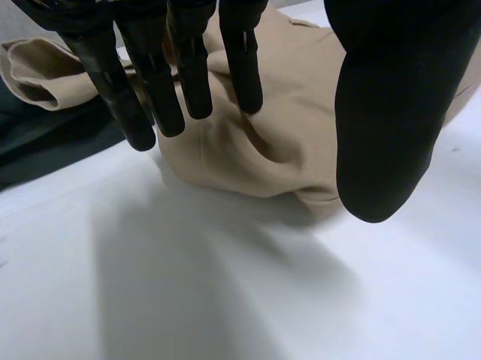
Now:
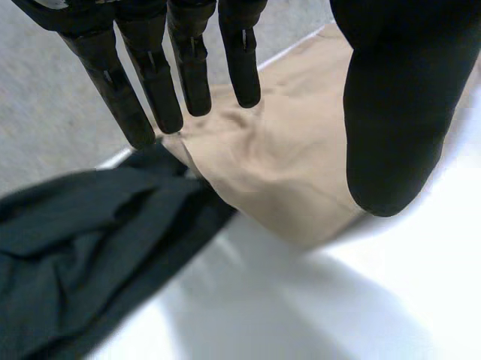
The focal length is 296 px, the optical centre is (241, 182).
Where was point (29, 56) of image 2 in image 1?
out of view
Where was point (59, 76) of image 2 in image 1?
out of view
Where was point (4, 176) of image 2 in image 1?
out of view
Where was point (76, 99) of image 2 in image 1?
out of view
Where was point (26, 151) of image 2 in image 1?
out of view
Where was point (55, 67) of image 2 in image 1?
out of view
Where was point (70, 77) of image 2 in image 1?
out of view
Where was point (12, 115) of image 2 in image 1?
out of view
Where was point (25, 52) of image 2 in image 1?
out of view
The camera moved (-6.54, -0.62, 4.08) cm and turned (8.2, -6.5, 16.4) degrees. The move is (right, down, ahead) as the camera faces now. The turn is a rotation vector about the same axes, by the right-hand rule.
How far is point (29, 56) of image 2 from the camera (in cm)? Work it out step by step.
Same point in image 1: out of view, so can't triangulate
Depth: about 50.3 cm
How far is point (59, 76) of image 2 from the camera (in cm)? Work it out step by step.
Same point in image 1: out of view, so can't triangulate
Depth: about 53.7 cm
